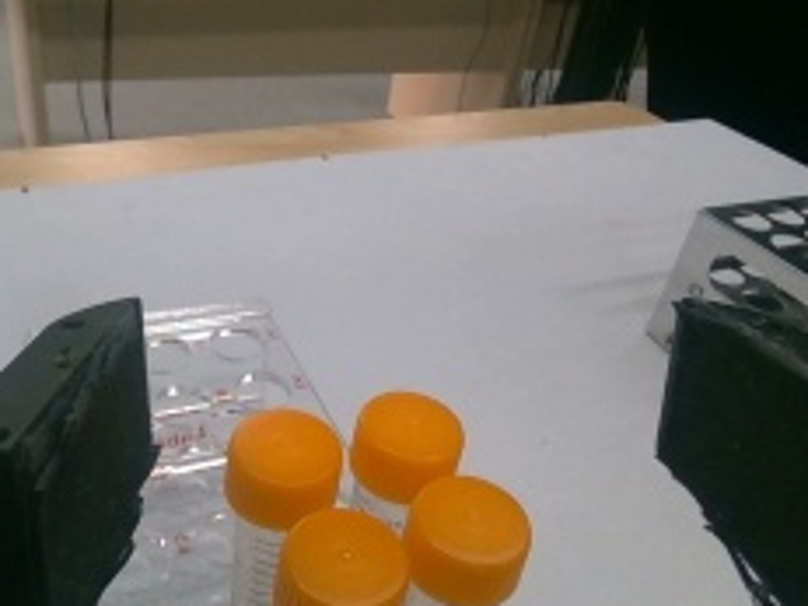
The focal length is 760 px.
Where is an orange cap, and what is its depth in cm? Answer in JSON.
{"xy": [341, 569], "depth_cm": 11.6}
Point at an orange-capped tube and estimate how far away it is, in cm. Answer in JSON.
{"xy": [407, 429], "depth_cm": 14.3}
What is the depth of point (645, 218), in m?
0.511
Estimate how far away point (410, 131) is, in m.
0.645
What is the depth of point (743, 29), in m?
1.307
